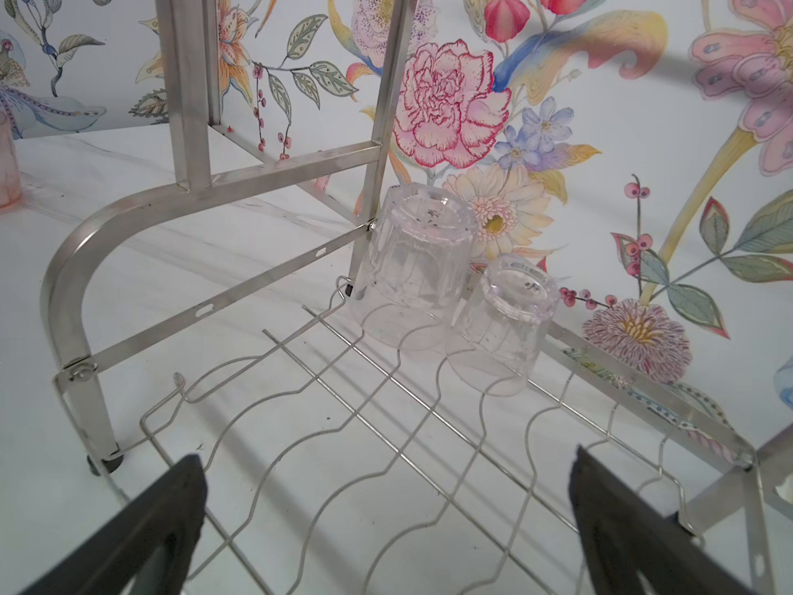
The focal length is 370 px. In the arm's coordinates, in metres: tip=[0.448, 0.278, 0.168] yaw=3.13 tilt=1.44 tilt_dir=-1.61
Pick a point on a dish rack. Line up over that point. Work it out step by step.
Dish rack: at (189, 62)
Going straight down, the gripper lands: below the image
Error right in the image ≈ -0.091 m
Error up in the image ≈ 0.121 m
Image right, in the arm's axes = (cos(yaw), sin(yaw)) = (cos(3.13), sin(3.13)) = (-1.000, 0.012)
Image up, in the arm's axes = (-sin(yaw), cos(yaw)) = (-0.012, -1.000)
Move = error right × image right + error up × image up = -0.091 × (-1.000, 0.012) + 0.121 × (-0.012, -1.000) = (0.090, -0.122) m
Goal = tip + move = (0.448, 0.278) + (0.090, -0.122) = (0.538, 0.156) m
Distance to move = √(0.090² + (-0.122)²) = 0.152 m
Lined up before the move (within 0.02 m)? 0.152 ≥ 0.02, so no
